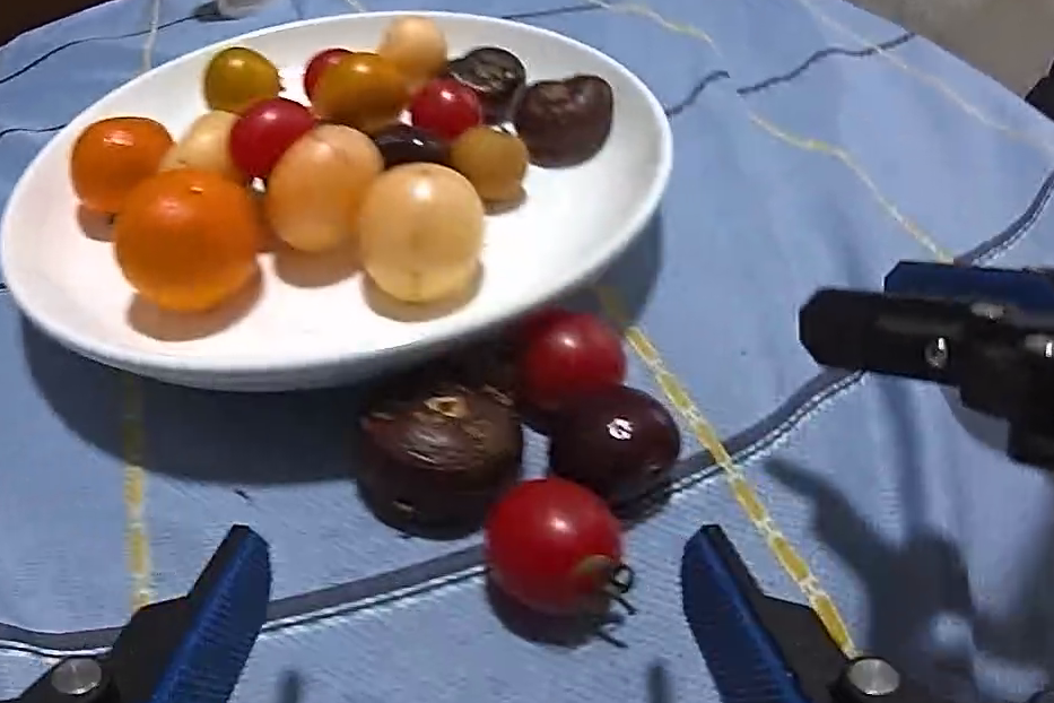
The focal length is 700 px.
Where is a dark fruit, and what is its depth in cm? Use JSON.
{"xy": [611, 440], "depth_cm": 15.8}
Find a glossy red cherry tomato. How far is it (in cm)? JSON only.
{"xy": [272, 124], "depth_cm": 21.2}
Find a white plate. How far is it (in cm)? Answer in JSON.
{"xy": [311, 328], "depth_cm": 20.7}
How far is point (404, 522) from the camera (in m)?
0.170
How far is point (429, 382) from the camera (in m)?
0.173
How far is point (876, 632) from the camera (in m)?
0.138
